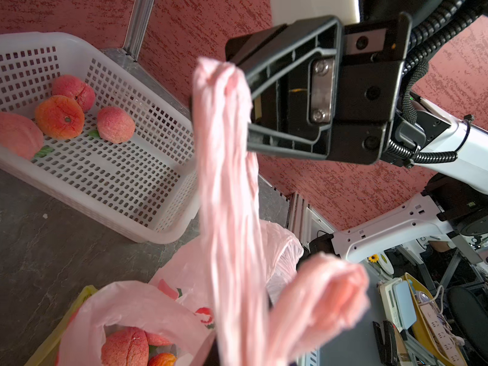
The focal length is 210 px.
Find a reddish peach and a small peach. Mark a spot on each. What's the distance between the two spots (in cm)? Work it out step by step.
Reddish peach: at (116, 126), depth: about 38.9 cm
Small peach: at (59, 116), depth: about 33.0 cm
Difference across the image: about 5.4 cm
Depth difference = 38.9 - 33.0 = 5.9 cm
Total distance = sqrt(difference across the image^2 + depth difference^2) = sqrt(5.4^2 + 5.9^2) = 8.0 cm
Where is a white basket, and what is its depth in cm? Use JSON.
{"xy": [130, 183], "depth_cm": 40.1}
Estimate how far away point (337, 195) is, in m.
0.748
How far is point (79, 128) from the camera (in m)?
0.357
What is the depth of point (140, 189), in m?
0.406
